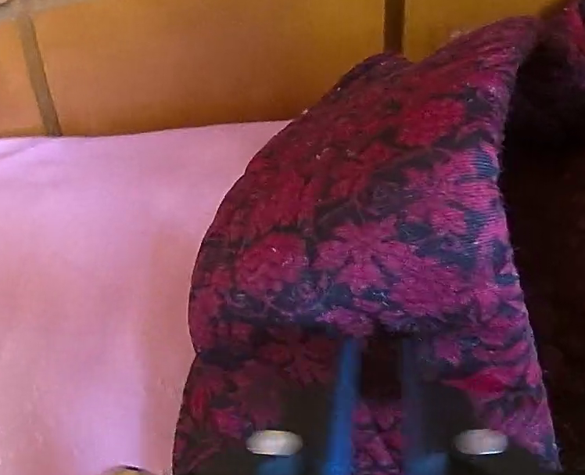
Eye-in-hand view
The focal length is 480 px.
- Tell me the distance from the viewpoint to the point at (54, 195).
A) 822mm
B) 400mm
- B) 400mm
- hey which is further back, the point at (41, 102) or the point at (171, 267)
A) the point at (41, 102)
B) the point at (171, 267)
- A) the point at (41, 102)
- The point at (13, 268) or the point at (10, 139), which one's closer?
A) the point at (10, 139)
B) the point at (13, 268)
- B) the point at (13, 268)
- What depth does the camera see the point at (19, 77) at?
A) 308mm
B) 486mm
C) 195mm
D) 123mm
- B) 486mm
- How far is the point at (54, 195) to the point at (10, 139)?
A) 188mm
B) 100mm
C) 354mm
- A) 188mm
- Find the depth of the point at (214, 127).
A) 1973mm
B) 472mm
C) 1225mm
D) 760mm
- B) 472mm
